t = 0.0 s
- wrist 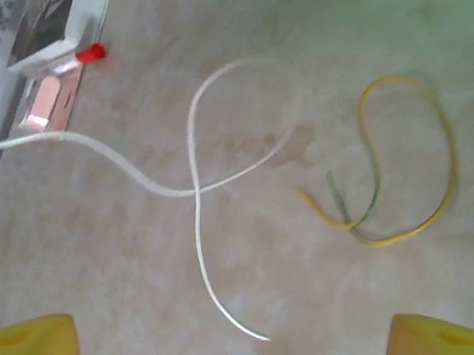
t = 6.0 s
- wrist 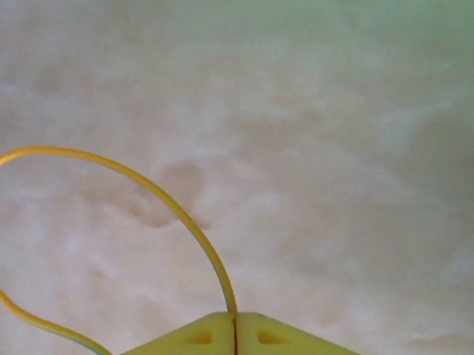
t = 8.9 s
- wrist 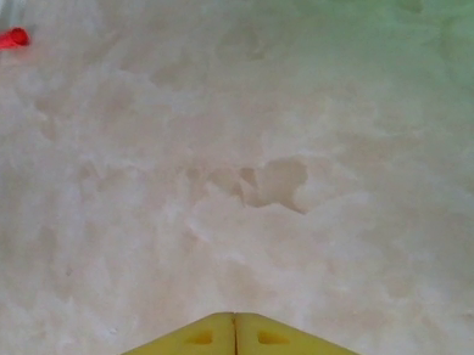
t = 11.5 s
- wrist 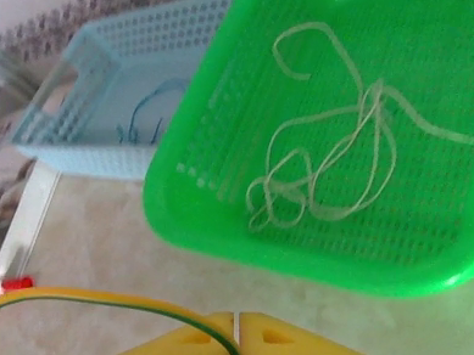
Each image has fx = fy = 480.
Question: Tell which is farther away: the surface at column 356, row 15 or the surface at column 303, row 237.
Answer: surface at column 356, row 15

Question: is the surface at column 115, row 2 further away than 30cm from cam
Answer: Yep.

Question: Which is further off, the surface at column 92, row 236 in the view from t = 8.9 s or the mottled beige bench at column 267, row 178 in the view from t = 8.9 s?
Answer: surface at column 92, row 236 in the view from t = 8.9 s

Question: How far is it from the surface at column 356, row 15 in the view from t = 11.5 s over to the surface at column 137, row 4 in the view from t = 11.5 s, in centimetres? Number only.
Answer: 31.5

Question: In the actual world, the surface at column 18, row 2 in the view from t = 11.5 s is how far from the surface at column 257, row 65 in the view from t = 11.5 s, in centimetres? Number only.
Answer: 45.3

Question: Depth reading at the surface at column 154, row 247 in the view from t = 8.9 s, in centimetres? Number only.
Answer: 27.8

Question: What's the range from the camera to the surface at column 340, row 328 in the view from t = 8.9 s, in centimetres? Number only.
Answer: 20.9

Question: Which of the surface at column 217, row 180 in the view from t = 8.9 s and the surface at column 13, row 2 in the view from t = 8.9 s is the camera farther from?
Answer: surface at column 13, row 2 in the view from t = 8.9 s

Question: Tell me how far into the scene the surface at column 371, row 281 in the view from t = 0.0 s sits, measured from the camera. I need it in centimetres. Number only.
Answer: 22.6

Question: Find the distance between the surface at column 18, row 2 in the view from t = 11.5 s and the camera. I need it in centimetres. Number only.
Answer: 70.4

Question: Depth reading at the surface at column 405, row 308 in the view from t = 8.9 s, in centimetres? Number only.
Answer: 19.6

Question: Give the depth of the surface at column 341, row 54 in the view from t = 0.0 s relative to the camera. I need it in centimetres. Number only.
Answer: 27.3

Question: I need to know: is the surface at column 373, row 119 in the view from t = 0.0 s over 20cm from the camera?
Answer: Yep.

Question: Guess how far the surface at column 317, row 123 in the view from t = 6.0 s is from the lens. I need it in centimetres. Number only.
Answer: 16.0

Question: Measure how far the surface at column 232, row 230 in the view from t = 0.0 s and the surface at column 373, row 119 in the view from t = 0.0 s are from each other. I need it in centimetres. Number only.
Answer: 10.9

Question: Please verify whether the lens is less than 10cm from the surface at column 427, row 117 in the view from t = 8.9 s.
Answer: Nope.

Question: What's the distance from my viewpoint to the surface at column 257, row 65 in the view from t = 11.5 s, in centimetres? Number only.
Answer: 46.1

